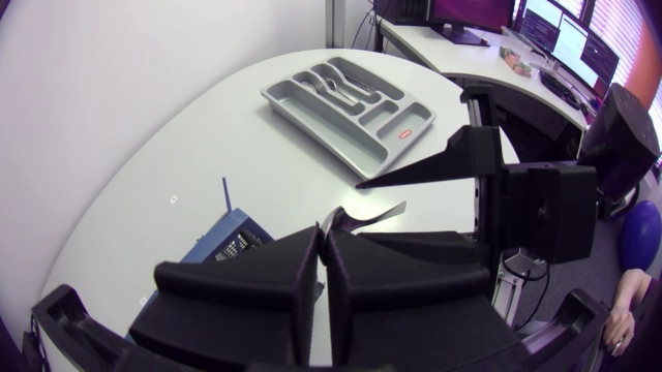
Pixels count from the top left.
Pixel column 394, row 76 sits 691 mm from the camera.
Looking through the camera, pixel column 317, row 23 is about 1030 mm away.
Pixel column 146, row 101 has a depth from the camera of 517 mm.
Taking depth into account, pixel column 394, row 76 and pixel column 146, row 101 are 766 mm apart.
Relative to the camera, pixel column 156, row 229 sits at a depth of 393 mm.
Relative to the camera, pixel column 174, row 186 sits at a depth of 459 mm.
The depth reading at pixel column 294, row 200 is 434 mm.
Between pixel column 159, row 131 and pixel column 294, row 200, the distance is 485 mm.
